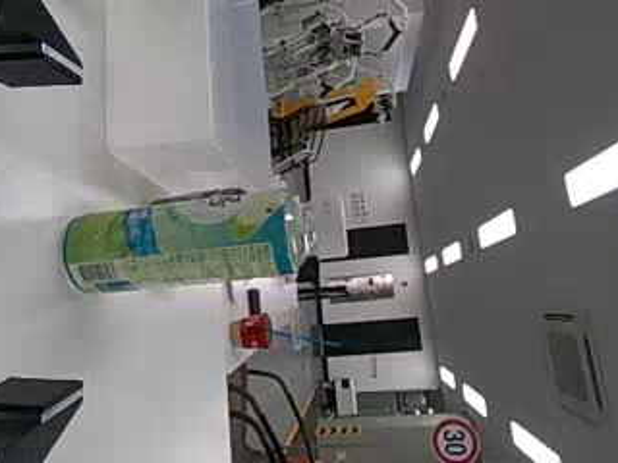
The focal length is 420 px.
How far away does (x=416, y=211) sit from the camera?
32.755 ft

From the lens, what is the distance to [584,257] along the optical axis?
328.1 cm

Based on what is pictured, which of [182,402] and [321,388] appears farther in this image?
[321,388]

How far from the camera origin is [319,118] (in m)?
4.574

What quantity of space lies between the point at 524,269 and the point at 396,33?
2680 millimetres

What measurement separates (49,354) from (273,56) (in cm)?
475.5

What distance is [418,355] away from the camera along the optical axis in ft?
32.309

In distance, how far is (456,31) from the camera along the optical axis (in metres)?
5.869

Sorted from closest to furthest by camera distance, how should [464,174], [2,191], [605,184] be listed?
[2,191]
[605,184]
[464,174]

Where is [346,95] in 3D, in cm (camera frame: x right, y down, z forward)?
(57.1, -211.0, 652.3)

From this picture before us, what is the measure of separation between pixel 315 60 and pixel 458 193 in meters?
3.538

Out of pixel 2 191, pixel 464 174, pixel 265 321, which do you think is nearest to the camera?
pixel 2 191

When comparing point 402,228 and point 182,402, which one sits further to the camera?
point 402,228

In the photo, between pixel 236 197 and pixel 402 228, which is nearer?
pixel 236 197

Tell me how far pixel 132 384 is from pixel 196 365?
141 millimetres

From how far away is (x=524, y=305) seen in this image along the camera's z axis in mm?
4531

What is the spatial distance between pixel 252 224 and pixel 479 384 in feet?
23.557

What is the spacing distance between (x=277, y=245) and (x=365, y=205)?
10016 millimetres

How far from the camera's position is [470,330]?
6.765 m

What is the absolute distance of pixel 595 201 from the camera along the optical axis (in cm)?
306.6

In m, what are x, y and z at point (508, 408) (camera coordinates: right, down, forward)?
(2.484, 2.208, 5.376)

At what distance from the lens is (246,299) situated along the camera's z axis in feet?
3.731

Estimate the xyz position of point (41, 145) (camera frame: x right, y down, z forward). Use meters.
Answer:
(-0.177, -0.057, 0.265)
